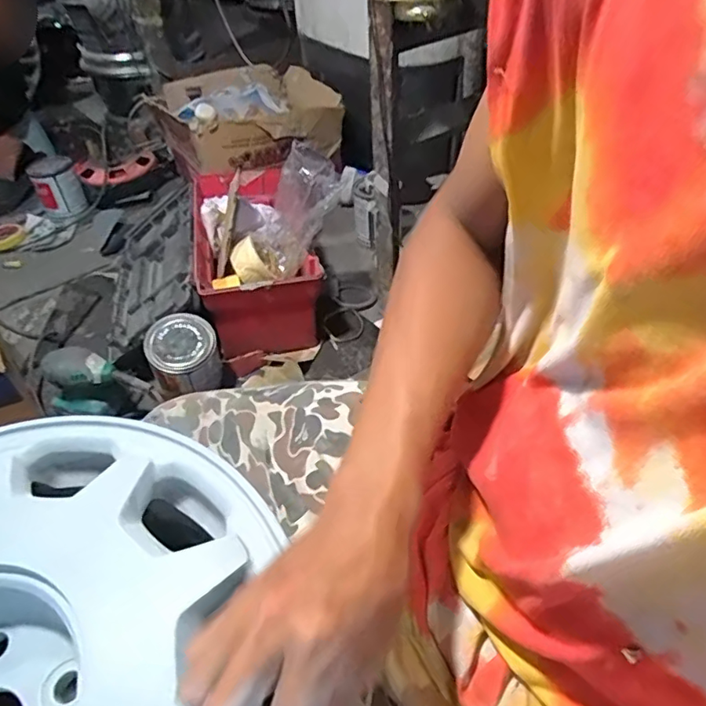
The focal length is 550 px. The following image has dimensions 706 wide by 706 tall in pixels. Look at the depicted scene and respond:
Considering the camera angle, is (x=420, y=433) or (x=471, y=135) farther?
(x=471, y=135)

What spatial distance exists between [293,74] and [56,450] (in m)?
1.276

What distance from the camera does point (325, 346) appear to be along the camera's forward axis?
1.005 metres

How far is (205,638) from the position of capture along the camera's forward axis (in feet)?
0.901

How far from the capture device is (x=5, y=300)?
1.173m

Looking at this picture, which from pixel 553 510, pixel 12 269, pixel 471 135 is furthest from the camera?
pixel 12 269

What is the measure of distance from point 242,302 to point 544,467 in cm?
69.4

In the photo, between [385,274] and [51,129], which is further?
[51,129]

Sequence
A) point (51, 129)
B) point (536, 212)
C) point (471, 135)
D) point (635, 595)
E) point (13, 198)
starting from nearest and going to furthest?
point (635, 595), point (536, 212), point (471, 135), point (13, 198), point (51, 129)

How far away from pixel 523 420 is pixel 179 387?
71.3 centimetres

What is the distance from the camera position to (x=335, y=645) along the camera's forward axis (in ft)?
0.805

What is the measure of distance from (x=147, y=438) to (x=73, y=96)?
216.2 cm

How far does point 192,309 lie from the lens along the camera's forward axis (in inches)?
34.46

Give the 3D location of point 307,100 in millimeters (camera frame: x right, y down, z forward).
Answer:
(-117, -649, 1442)

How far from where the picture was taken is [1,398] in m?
0.790

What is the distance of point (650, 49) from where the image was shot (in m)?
0.192

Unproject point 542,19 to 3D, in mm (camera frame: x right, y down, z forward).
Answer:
(85, -150, 256)

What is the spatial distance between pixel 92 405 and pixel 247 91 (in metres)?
0.980

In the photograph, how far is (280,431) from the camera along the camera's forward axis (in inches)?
20.00

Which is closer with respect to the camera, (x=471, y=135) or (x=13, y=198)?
(x=471, y=135)

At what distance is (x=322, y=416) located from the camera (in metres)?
0.503

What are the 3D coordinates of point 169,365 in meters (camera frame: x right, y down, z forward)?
(-0.274, 0.019, 0.815)

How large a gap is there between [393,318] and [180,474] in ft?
0.655
